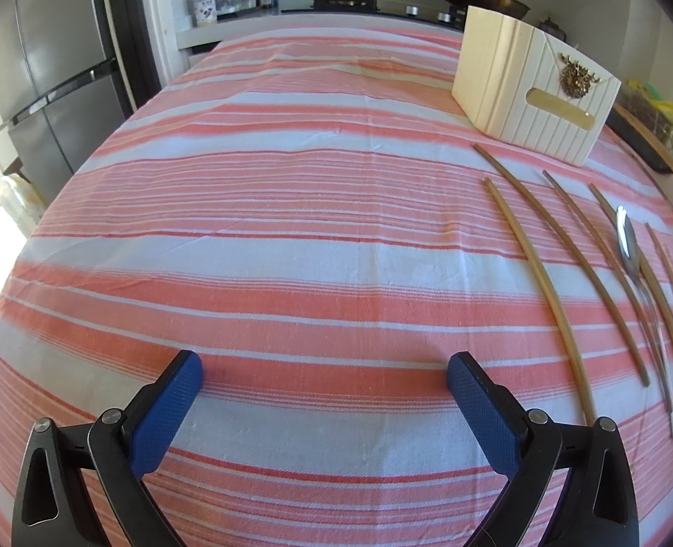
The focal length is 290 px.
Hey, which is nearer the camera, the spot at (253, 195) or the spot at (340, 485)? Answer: the spot at (340, 485)
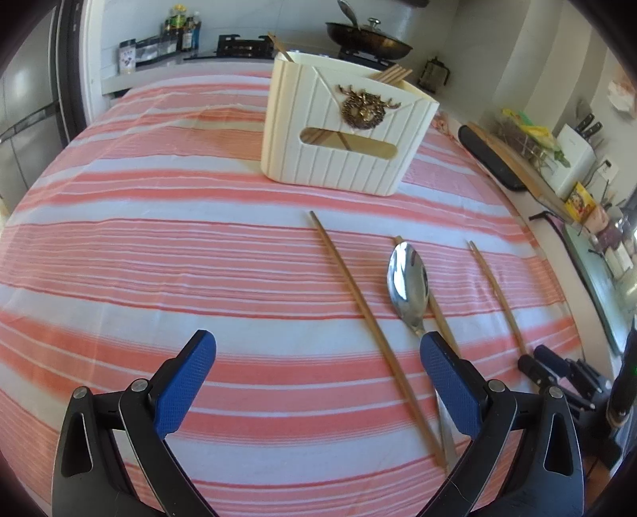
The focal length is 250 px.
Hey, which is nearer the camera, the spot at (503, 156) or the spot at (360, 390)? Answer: the spot at (360, 390)
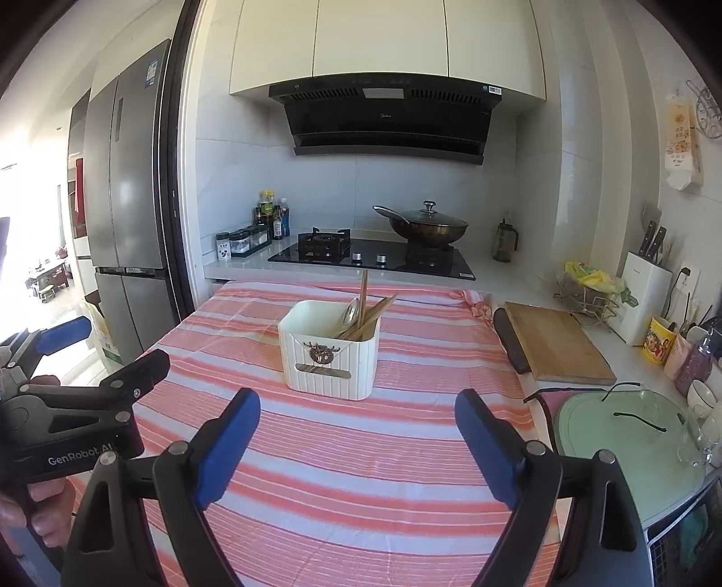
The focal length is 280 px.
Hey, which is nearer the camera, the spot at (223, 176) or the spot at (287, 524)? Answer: the spot at (287, 524)
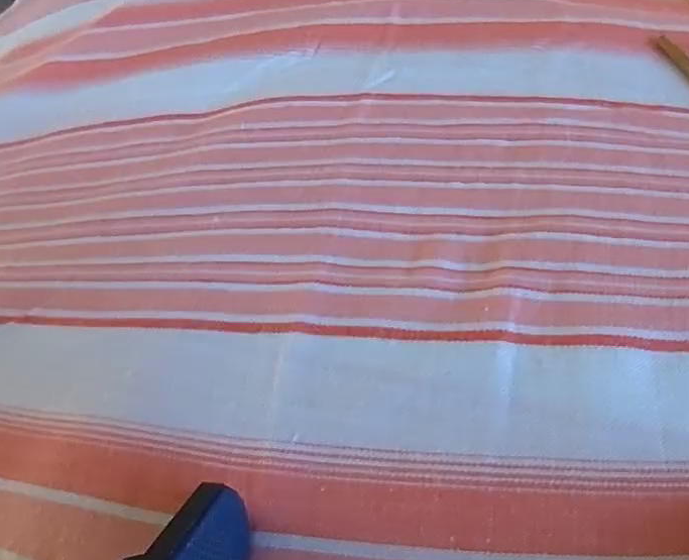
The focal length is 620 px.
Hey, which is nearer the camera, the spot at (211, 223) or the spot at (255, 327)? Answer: the spot at (255, 327)
